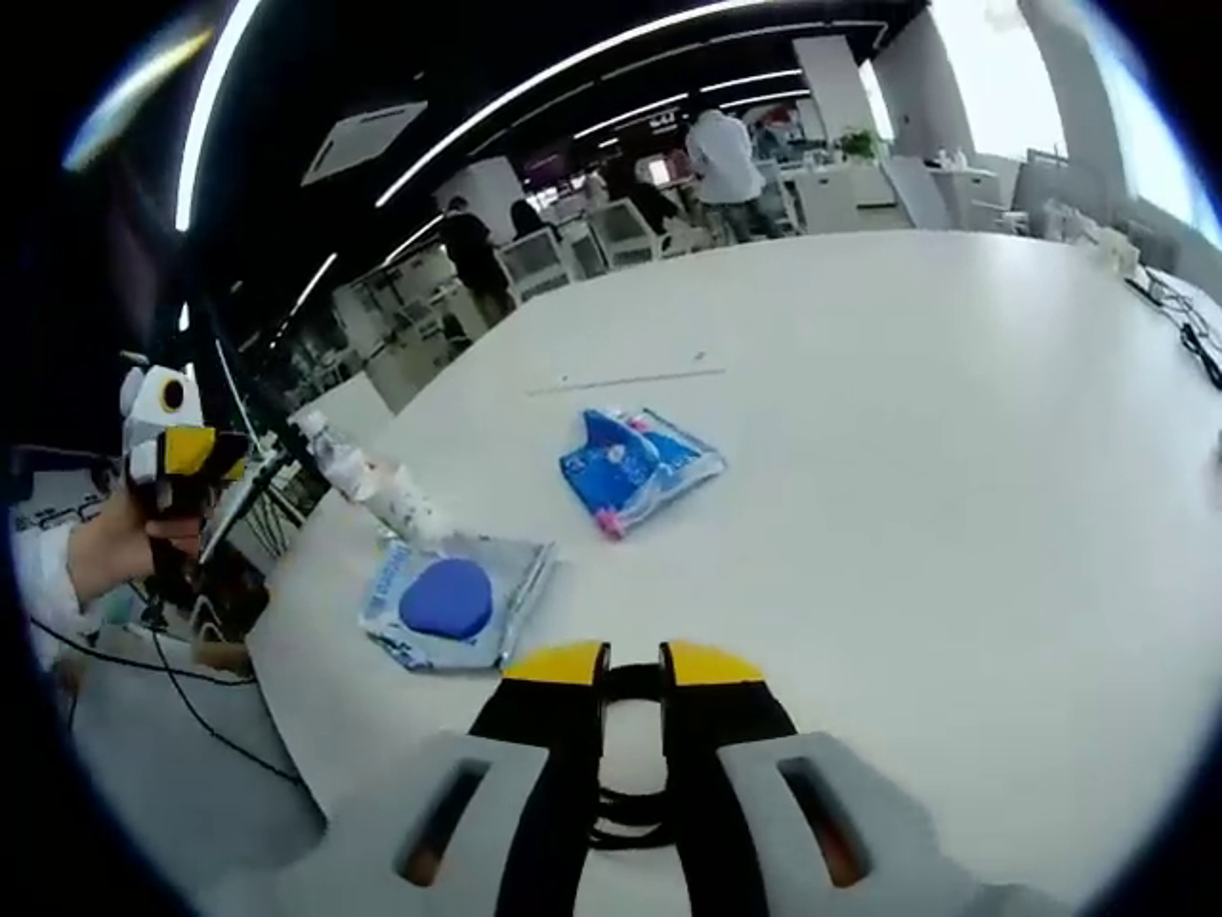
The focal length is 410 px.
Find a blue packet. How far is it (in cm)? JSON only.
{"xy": [638, 463], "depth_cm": 32.6}
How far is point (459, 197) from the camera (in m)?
2.881
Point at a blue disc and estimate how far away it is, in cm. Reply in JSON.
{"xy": [447, 602], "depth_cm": 29.6}
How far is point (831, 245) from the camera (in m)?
0.662
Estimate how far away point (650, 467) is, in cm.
31.0
